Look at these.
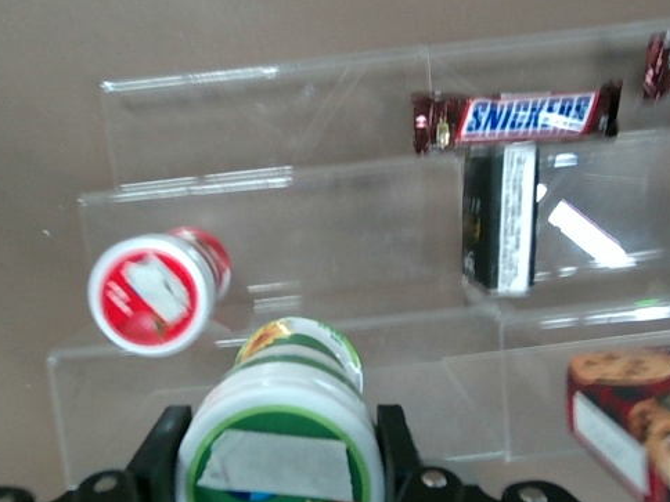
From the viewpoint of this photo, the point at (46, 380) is 417 mm away.
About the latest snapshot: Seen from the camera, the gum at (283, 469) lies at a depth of 128 mm.
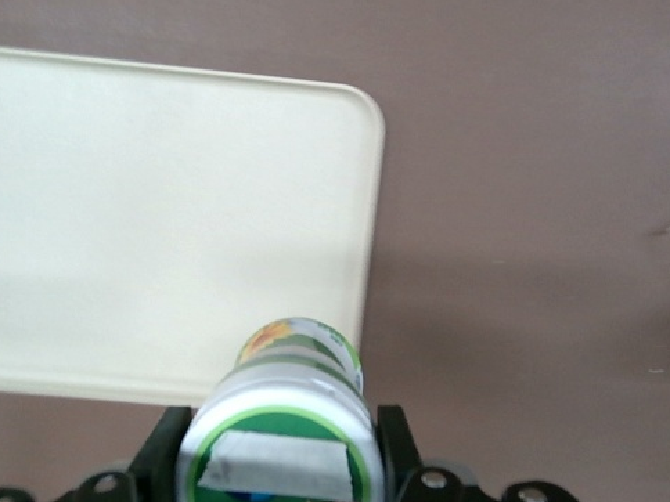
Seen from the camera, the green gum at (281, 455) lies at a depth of 128 mm.
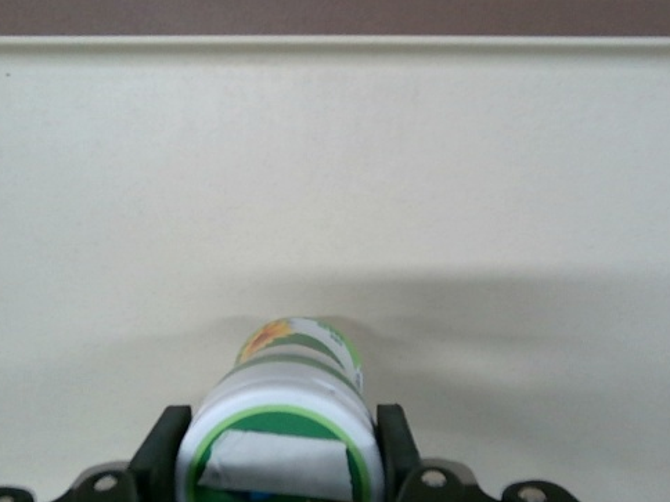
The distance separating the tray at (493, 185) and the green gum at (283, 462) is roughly 157 mm.
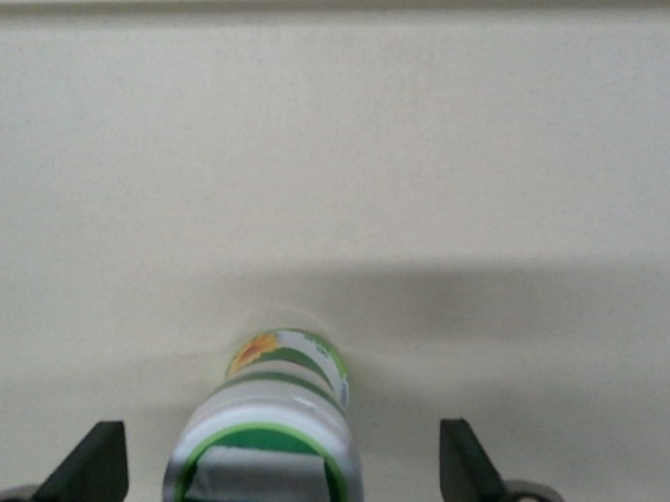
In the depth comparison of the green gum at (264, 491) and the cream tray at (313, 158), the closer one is the green gum.
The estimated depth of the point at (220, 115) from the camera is 213 mm.
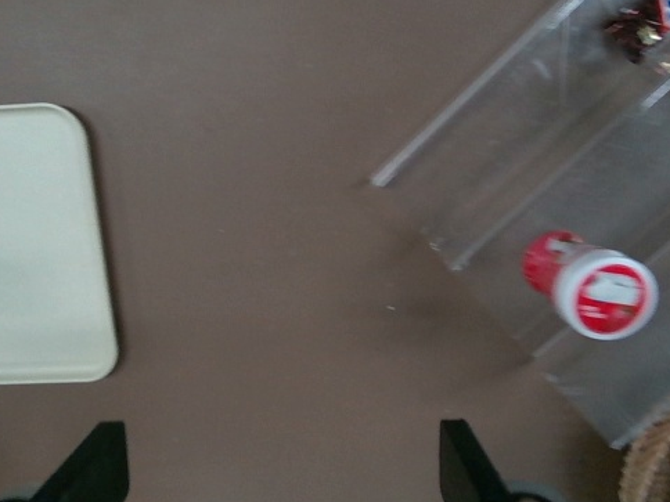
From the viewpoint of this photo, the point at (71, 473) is 110 mm away.
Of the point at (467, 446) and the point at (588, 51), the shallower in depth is the point at (467, 446).
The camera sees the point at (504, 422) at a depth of 541 mm.
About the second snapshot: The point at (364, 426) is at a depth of 131 mm.
